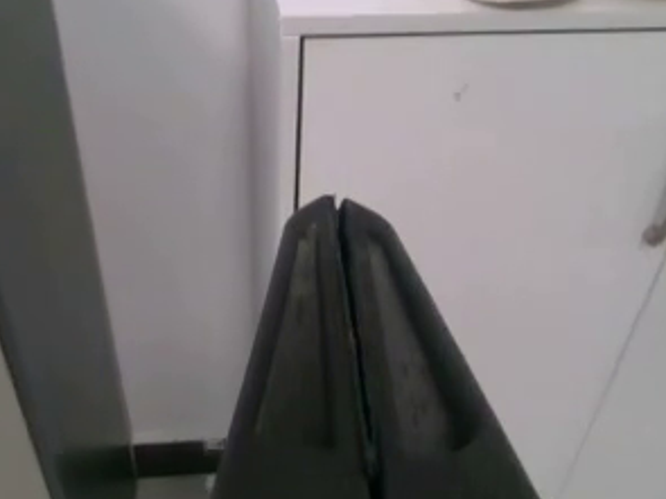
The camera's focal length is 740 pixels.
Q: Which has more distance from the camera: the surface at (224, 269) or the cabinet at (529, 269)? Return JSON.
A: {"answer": "surface at (224, 269)"}
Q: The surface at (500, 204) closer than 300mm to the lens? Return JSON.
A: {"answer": false}
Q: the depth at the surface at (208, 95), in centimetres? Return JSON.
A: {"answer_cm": 72.5}
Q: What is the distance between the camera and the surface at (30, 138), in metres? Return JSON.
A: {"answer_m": 0.543}
